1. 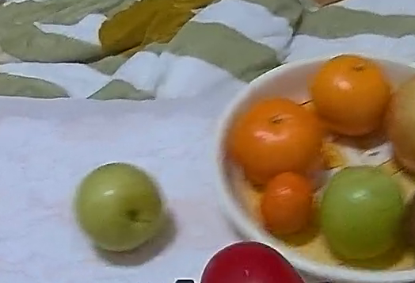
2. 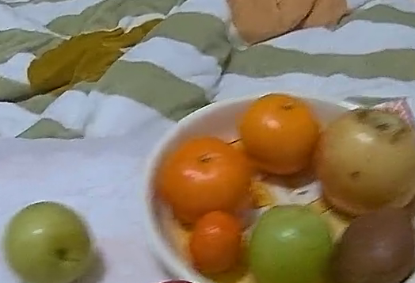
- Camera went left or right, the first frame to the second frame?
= right
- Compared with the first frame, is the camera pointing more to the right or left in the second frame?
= right
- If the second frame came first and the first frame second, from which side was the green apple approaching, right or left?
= left
